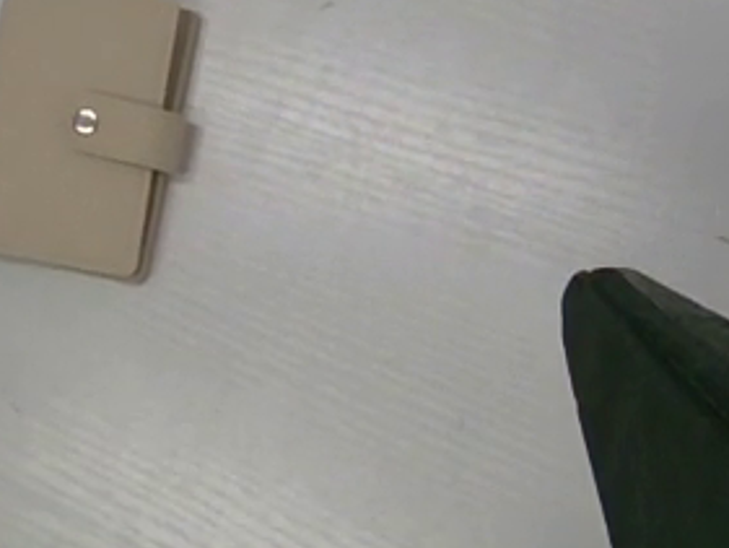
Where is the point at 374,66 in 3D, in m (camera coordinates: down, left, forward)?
(-0.074, -0.003, 0.395)

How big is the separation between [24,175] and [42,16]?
62 mm

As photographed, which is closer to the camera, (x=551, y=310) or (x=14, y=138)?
(x=551, y=310)

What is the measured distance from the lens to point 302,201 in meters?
0.399

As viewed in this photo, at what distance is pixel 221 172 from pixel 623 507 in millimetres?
291

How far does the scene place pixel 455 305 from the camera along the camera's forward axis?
1.268ft

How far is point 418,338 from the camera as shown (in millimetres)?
388

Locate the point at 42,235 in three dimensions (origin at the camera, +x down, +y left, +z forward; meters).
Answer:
(-0.014, 0.120, 0.409)

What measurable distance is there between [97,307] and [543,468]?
16.8 cm

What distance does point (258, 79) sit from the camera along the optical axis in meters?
0.404

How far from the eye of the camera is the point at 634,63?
1.237 feet

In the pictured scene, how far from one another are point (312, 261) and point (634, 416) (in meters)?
0.274

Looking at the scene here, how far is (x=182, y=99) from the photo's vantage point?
1.346 ft

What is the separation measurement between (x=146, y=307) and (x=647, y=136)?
0.185m

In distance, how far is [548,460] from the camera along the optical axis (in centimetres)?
37.9

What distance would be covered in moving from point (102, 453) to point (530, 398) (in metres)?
0.154

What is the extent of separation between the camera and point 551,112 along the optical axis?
1.254 feet

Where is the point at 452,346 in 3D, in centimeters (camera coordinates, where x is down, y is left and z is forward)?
(2.3, -2.9, 38.6)

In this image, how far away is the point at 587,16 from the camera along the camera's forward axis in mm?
381
